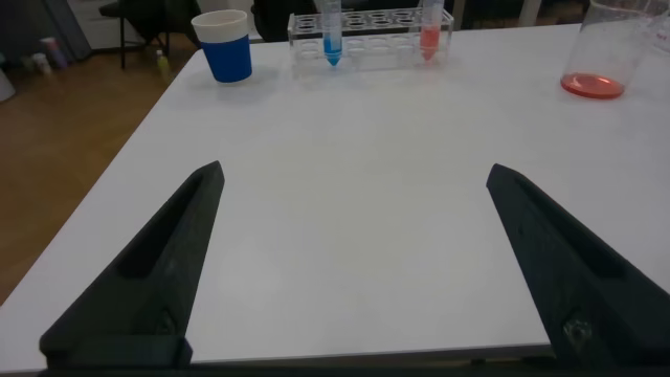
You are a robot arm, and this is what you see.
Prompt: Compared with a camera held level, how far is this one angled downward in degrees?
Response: 43

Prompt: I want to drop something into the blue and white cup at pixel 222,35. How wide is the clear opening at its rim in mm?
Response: 68

